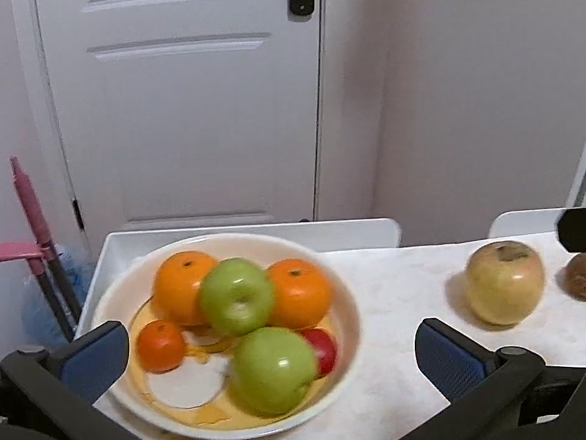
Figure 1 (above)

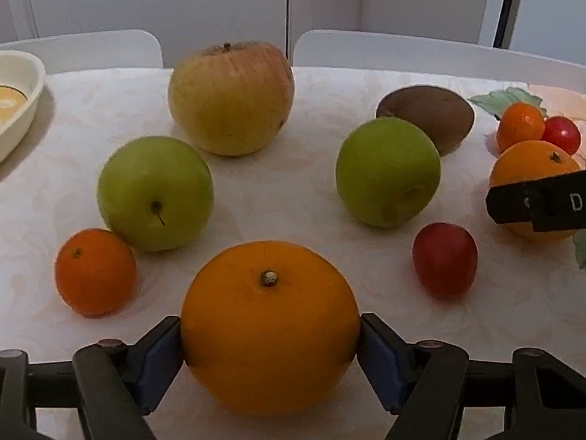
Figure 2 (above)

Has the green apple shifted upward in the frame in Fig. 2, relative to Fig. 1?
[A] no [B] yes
[B]
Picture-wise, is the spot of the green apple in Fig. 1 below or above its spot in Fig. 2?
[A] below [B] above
[A]
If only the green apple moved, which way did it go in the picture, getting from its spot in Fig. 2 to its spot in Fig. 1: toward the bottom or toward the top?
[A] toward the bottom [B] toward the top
[A]
